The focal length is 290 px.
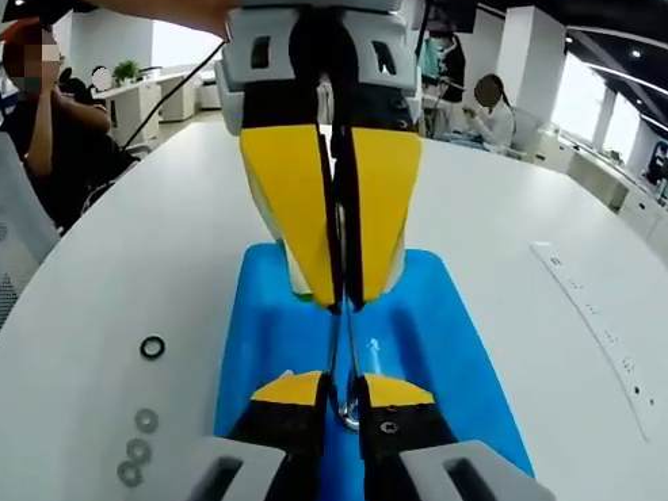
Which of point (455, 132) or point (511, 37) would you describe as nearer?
point (455, 132)

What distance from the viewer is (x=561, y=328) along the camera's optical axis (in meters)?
0.202

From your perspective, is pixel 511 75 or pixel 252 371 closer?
pixel 252 371

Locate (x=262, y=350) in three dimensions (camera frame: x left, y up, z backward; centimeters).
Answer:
(4.6, -6.3, -16.9)

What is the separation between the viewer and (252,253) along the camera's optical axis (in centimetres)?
16.3

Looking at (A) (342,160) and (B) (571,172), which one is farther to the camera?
(B) (571,172)

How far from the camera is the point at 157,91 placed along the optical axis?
8.497 ft

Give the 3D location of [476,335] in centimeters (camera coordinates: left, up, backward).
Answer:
(-7.2, -4.4, -12.9)

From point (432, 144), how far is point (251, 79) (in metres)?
0.648

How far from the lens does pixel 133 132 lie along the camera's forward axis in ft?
7.969

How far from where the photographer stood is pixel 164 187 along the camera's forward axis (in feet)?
1.063

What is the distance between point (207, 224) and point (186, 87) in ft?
13.462

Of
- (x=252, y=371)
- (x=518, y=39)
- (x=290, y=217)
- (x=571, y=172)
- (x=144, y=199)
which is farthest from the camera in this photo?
(x=518, y=39)

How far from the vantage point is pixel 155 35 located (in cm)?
280.9

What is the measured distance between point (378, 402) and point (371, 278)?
42 millimetres

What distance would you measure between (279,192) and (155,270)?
19.4 centimetres

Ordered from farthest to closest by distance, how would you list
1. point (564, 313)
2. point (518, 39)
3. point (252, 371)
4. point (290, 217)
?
point (518, 39) > point (564, 313) > point (252, 371) > point (290, 217)

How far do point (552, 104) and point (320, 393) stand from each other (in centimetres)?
464.6

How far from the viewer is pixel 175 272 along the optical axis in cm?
21.2

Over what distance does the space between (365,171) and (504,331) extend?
0.655ft

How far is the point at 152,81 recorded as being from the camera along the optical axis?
2389mm

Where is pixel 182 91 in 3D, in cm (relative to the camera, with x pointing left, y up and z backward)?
(208.6, 214.2, -305.5)

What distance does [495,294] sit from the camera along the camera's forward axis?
233 millimetres
